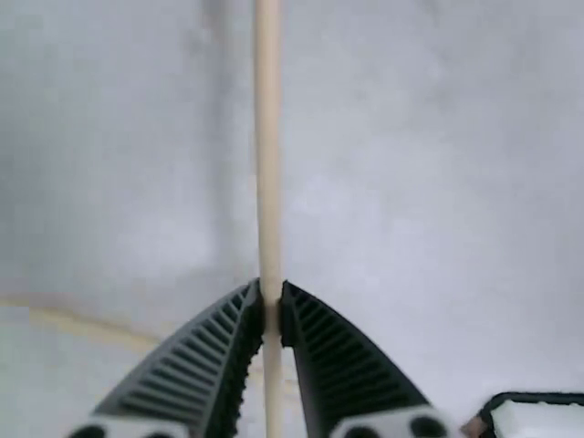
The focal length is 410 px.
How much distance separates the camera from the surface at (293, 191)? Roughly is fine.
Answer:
About 0.16 m
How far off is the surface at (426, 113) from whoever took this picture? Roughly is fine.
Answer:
About 0.14 m
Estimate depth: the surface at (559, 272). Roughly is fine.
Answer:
About 0.18 m
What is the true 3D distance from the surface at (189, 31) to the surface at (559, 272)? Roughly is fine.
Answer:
About 0.17 m
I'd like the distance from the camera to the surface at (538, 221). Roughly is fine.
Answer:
About 0.16 m
